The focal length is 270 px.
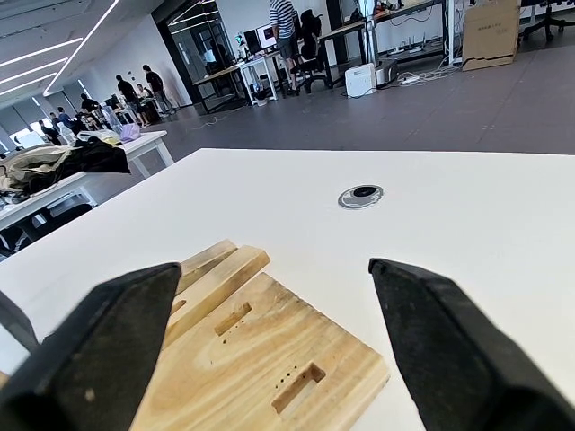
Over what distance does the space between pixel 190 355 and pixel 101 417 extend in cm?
16.2

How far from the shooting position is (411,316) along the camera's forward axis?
7.3 cm

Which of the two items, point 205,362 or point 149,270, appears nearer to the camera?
point 149,270

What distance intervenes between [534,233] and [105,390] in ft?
1.025

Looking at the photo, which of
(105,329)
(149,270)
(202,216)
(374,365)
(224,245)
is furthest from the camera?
(202,216)

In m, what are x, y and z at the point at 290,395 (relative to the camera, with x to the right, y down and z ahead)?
(0.005, 0.092, 0.162)

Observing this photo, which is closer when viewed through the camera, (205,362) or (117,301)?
(117,301)

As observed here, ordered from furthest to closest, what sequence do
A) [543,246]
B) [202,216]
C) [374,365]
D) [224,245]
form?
[202,216] > [224,245] > [543,246] > [374,365]

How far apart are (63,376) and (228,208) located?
430 millimetres

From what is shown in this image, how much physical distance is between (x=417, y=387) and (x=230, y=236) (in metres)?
0.353

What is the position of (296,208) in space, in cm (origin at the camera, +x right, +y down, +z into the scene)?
(2.1, -4.5, 39.4)

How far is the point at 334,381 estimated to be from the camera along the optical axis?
15.9 cm

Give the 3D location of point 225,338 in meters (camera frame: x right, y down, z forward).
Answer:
(-0.044, 0.076, 0.211)

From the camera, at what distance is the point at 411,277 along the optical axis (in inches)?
2.88

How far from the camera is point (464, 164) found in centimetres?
33.5

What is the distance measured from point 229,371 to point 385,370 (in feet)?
0.333

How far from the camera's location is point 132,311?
7.0 cm

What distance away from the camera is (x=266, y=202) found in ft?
1.447

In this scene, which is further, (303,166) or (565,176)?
(303,166)

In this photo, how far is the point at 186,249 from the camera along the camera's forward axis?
1.373ft

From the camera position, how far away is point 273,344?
0.631 ft

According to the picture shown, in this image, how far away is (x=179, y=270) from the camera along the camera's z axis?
0.097 metres

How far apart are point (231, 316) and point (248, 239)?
0.542ft
